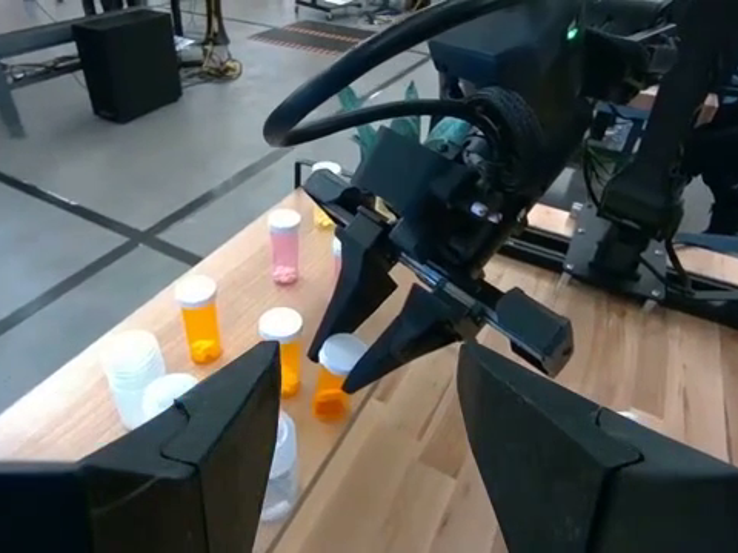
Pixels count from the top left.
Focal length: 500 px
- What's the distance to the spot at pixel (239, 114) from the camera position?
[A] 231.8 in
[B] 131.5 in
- B
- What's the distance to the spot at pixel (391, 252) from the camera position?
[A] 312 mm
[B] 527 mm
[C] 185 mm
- A
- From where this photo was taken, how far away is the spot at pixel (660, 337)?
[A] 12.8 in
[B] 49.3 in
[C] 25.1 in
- C
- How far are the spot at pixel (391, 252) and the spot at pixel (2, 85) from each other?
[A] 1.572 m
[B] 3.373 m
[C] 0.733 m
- B
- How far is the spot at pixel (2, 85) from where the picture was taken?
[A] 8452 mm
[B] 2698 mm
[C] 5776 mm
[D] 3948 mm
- B
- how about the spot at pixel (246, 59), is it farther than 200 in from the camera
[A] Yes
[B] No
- B
